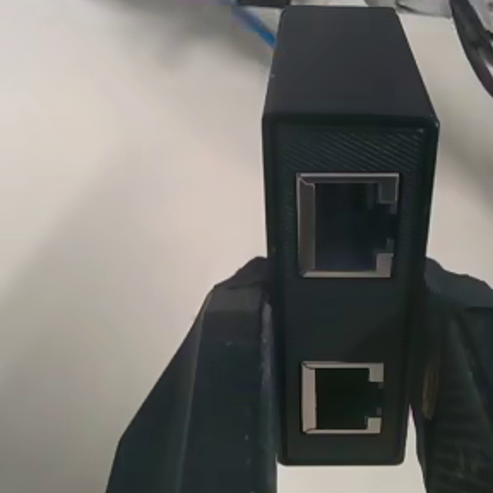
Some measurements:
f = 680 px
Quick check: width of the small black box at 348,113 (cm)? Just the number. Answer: 1.9
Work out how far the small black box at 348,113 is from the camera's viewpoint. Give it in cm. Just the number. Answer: 7.6
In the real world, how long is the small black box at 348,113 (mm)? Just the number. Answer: 69
